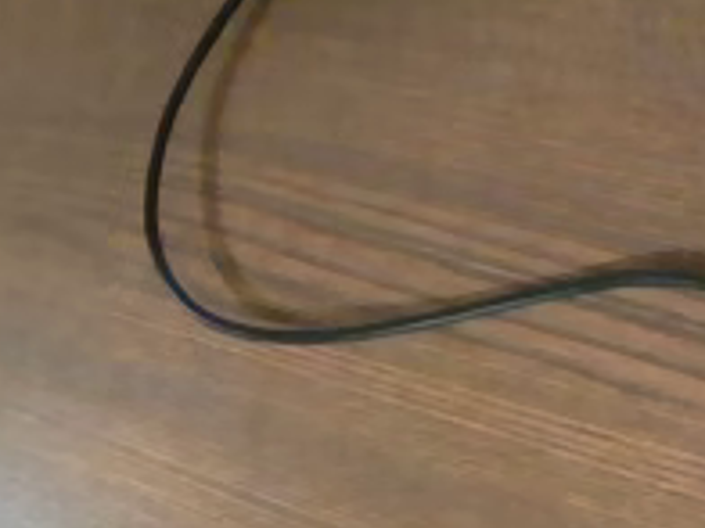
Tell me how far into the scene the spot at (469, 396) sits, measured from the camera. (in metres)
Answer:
Approx. 0.358 m.
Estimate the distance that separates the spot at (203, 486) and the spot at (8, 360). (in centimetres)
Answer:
Approx. 9.5 cm.
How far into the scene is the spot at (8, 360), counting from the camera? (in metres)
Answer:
Approx. 0.423 m.
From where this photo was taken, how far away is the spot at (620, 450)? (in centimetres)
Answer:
Approx. 34.0 cm.
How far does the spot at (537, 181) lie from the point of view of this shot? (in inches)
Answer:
Approx. 14.3 in.
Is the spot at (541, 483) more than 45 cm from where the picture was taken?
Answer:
No.
